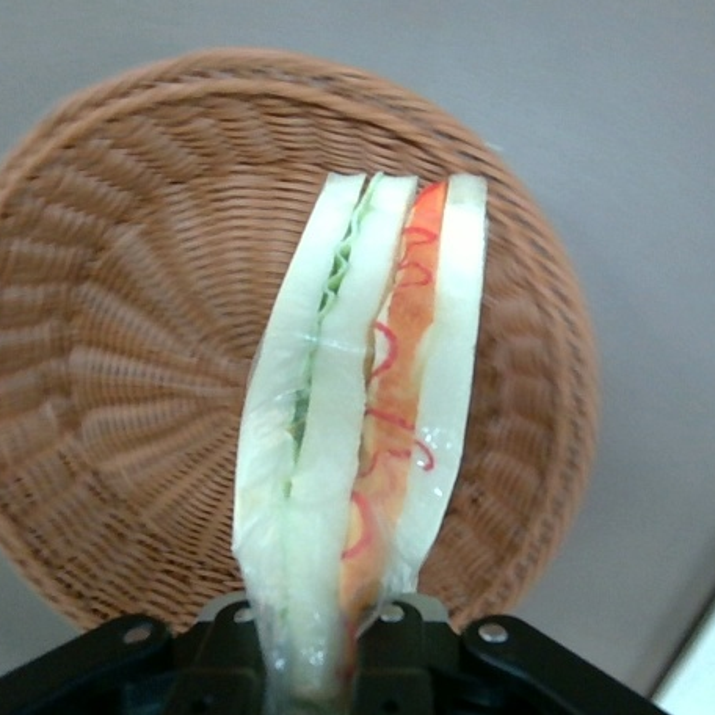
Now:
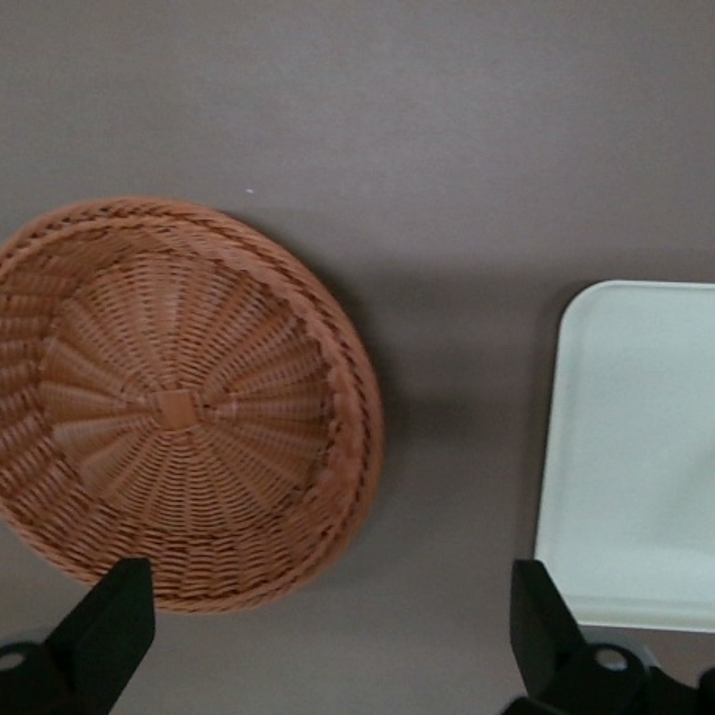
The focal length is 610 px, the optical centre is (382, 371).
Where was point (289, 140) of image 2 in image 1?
[582, 104]
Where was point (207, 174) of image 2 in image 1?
[452, 101]
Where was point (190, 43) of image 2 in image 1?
out of view
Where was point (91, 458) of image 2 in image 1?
[110, 412]
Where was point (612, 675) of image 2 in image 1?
on the gripper
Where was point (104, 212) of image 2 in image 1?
[329, 82]
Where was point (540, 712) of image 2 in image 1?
on the gripper
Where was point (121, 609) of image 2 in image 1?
on the gripper
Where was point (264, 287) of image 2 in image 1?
hidden
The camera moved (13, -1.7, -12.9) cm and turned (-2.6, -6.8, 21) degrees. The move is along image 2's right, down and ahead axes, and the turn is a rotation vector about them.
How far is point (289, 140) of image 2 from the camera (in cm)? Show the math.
In image 1: (582, 104)
Lens distortion: small
With the camera's turn undone = (582, 104) rotated by (2.6, 6.8, -21) degrees = (546, -11)
Shift in x = 546 - 289 = 257 px
Pixels from centre = 546 - 382 = 164 px
Depth = (focal length * move right - pixels from centre * move ahead) / shift = (610 * 13 - 164 * (-12.9)) / 257 = (7930 - (-2115.6)) / 257 = 10045.6 / 257 = 39.1 cm
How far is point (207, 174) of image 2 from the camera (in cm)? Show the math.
In image 1: (452, 101)
Lens distortion: small
With the camera's turn undone = (452, 101) rotated by (2.6, 6.8, -21) degrees = (416, 44)
Shift in x = 416 - 207 = 209 px
Pixels from centre = 416 - 382 = 34 px
Depth = (focal length * move right - pixels from centre * move ahead) / shift = (610 * 13 - 34 * (-12.9)) / 209 = (7930 - (-438.6)) / 209 = 8368.6 / 209 = 40.0 cm
